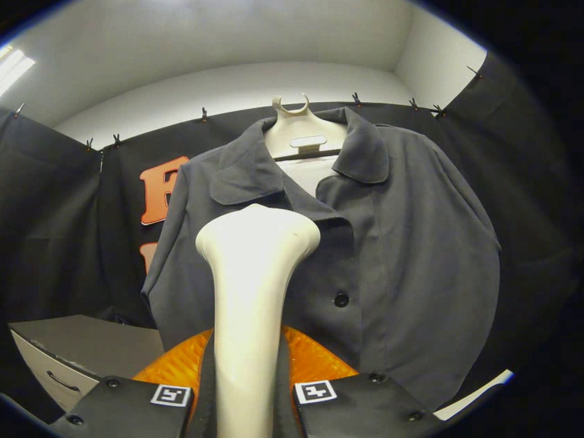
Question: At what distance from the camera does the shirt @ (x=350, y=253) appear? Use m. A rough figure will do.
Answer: 0.24 m

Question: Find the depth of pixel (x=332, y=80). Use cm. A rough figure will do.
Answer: 189 cm

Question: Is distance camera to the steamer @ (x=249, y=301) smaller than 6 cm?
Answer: no

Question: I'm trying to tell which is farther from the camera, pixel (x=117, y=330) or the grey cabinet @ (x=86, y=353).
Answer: pixel (x=117, y=330)

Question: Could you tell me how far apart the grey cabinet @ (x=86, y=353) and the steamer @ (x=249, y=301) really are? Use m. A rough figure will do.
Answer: 0.50 m

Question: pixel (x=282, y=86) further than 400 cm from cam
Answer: no

